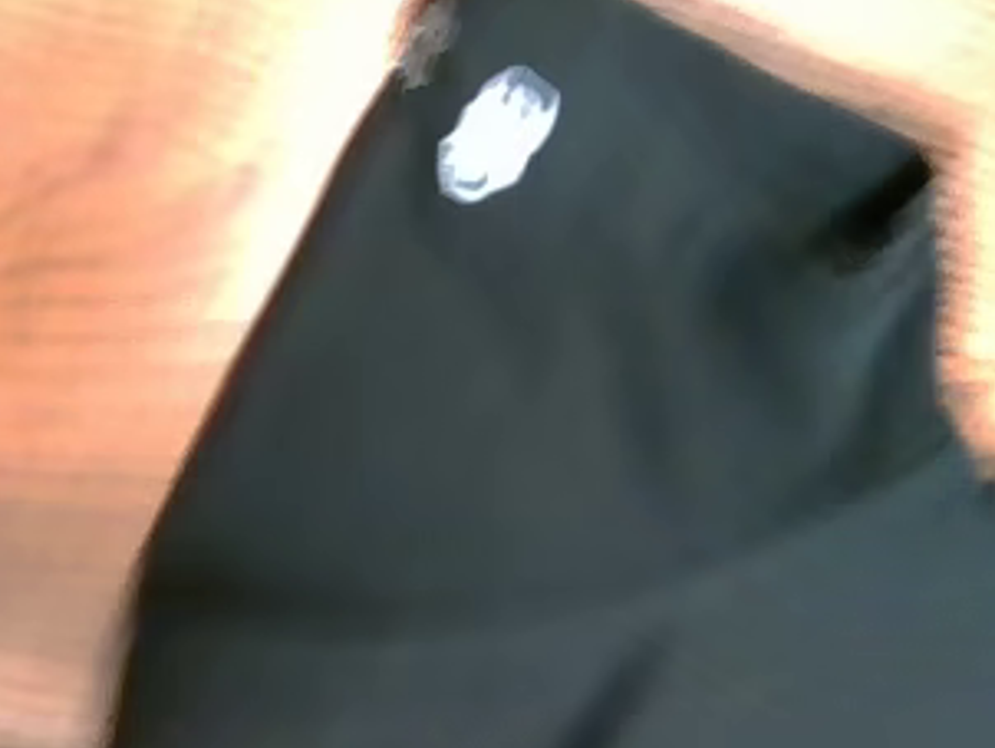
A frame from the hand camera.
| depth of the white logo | 23.9 cm |
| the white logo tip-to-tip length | 3.3 cm |
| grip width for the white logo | 1.8 cm |
